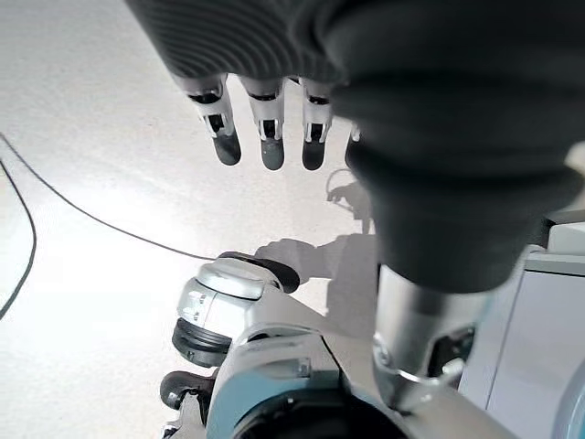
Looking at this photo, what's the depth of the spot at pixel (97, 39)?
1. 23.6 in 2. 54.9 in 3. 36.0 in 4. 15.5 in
1

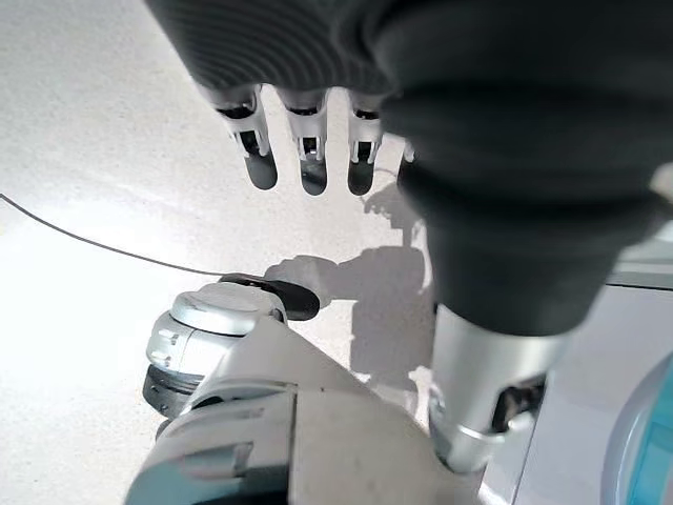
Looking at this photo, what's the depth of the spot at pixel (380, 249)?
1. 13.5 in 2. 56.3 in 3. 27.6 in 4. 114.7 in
3

